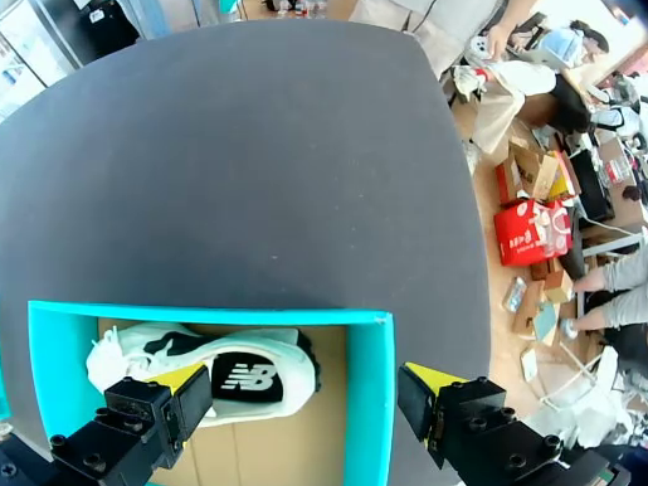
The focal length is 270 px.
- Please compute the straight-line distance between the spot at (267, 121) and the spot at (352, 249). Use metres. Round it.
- Roughly 0.24 m.
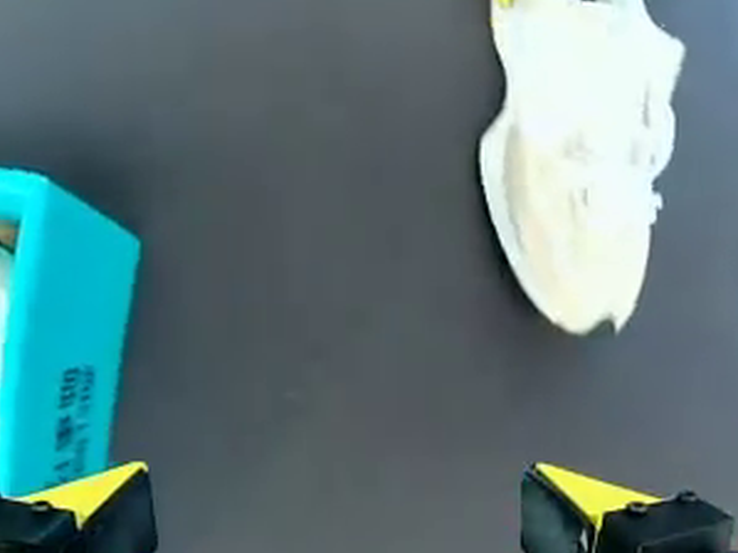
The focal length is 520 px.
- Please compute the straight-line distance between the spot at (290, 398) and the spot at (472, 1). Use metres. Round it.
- Roughly 0.33 m.
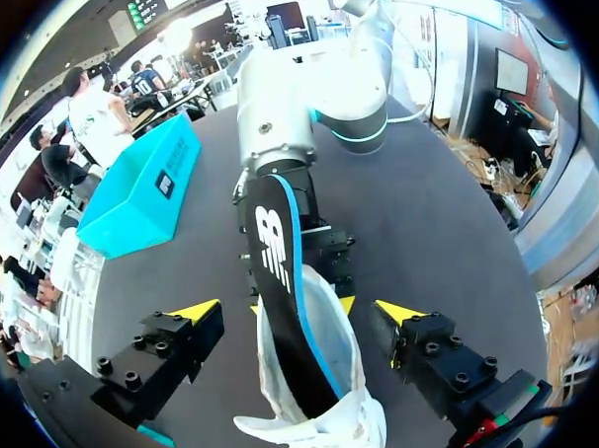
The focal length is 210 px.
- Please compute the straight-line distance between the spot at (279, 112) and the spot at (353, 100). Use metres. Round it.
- Roughly 0.09 m.
